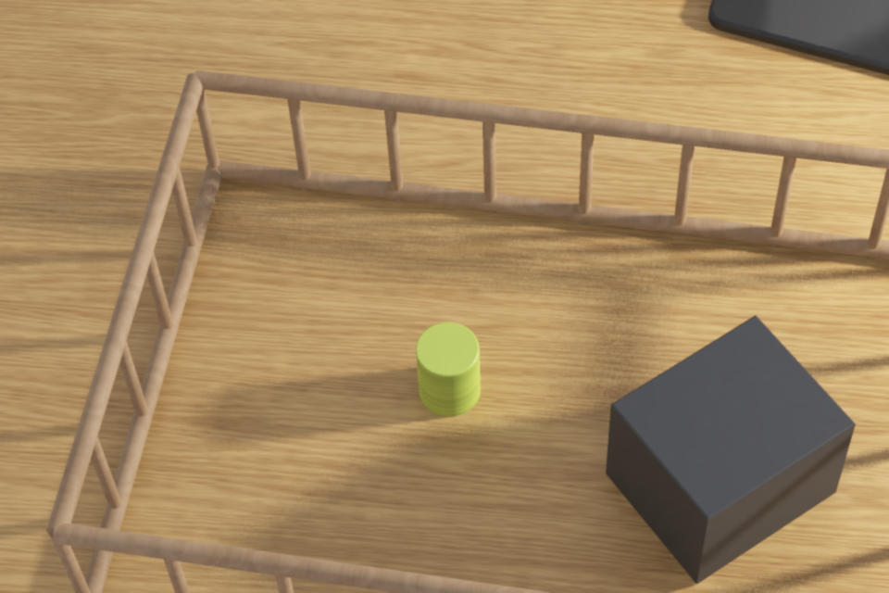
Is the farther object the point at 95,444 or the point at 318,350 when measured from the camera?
the point at 318,350

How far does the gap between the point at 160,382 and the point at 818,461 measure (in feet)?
1.029

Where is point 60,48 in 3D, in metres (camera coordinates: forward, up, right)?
(1.082, 0.135, -0.209)

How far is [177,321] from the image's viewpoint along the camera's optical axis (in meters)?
0.973

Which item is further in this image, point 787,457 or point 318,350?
point 318,350

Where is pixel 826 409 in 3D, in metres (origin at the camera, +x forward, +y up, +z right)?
(0.869, -0.049, 0.167)

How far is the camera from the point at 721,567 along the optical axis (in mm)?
900

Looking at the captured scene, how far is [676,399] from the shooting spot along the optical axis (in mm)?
874

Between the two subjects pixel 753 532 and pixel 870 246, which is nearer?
pixel 753 532

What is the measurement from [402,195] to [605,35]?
155 mm

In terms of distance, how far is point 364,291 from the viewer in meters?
0.989

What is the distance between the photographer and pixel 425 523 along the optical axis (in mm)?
918

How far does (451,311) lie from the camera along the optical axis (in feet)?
3.219

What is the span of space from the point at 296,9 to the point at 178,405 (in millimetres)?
254

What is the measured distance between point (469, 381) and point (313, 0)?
0.906ft

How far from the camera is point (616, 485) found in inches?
36.35

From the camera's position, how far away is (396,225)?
1.011 metres
